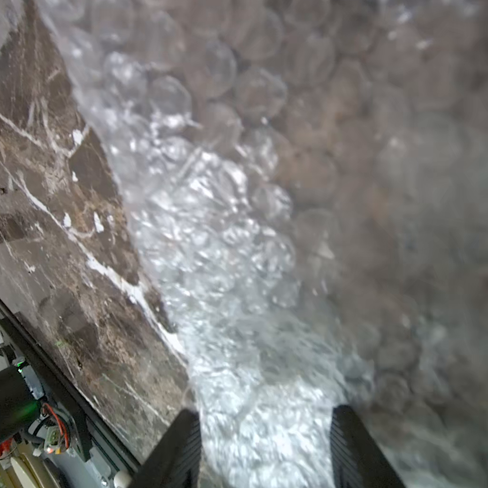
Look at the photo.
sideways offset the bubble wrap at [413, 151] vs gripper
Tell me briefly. Measured left/right from the fingertips, the bubble wrap at [413, 151] sits 0.029 meters to the right.
